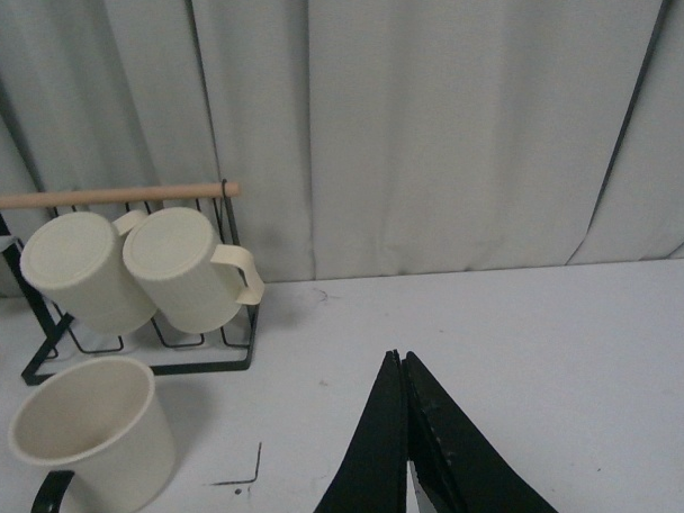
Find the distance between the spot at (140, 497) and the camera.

0.330 meters

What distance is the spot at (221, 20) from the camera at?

0.373 meters

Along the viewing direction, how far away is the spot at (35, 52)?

0.381 meters

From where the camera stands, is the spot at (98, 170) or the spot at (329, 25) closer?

the spot at (329, 25)

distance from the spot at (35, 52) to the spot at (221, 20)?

0.162 meters

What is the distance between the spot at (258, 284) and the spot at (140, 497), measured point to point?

0.189 meters

